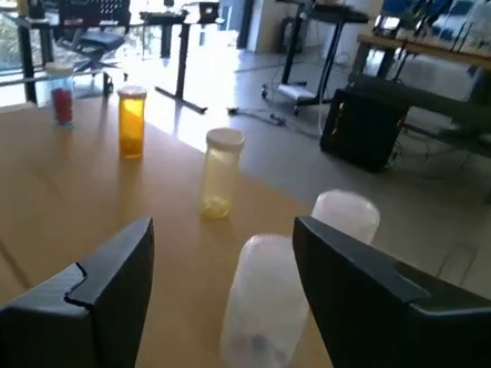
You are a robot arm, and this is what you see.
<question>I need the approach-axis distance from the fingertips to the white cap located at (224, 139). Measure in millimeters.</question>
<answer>134 mm.</answer>
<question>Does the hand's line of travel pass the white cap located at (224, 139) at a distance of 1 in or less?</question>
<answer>Yes.</answer>
